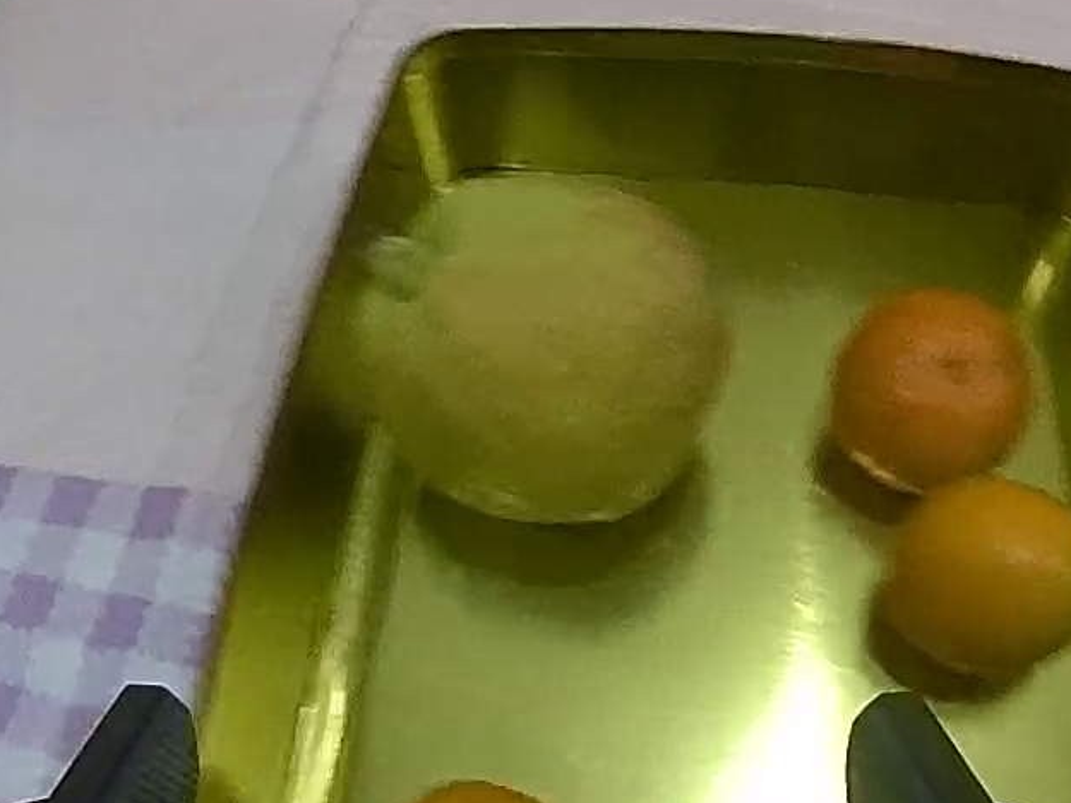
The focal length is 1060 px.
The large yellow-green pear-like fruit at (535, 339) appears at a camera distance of 17 centimeters.
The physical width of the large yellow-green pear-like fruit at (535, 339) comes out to 7 centimeters.
